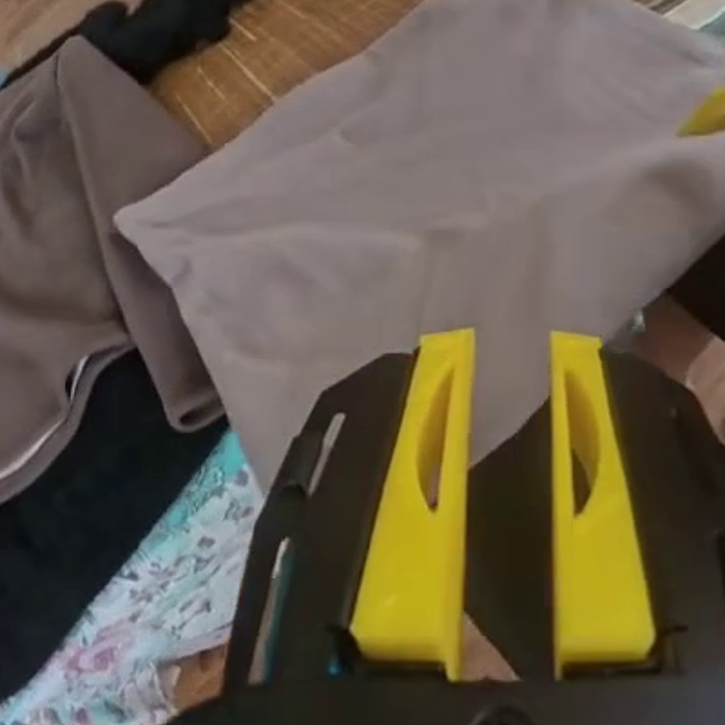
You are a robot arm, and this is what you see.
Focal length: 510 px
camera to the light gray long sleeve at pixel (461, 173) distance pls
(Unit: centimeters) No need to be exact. Close to 38 centimeters.
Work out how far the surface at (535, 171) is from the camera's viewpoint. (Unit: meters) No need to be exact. Somewhere near 0.36 meters.
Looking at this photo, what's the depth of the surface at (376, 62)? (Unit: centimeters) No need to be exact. 45 centimeters, roughly.
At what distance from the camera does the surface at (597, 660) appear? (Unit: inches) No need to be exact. That's 2 inches.
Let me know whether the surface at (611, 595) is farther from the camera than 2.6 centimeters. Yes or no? Yes.
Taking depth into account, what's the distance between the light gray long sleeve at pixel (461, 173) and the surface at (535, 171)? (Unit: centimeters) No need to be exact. Close to 6 centimeters.
